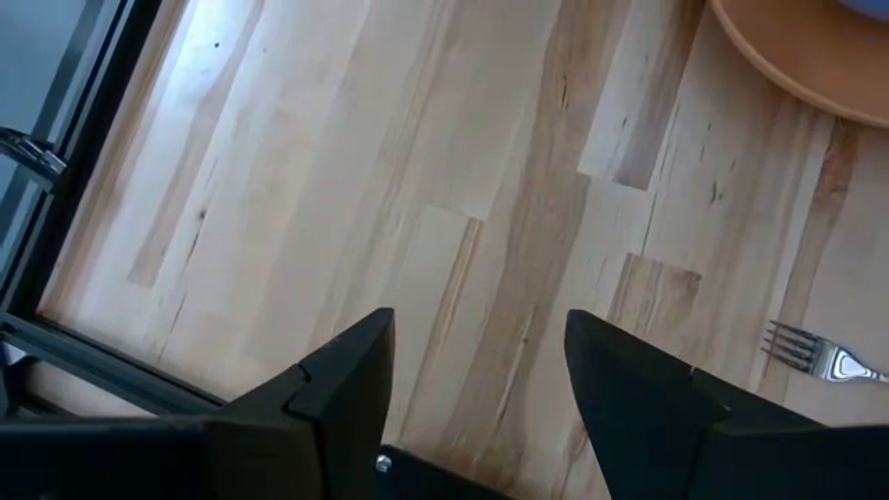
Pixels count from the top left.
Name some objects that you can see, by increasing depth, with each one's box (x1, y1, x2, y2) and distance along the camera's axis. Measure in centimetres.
1. silver fork: [760, 321, 889, 383]; 25.5 cm
2. orange plate: [711, 0, 889, 128]; 26.9 cm
3. black metal frame: [0, 0, 225, 415]; 35.0 cm

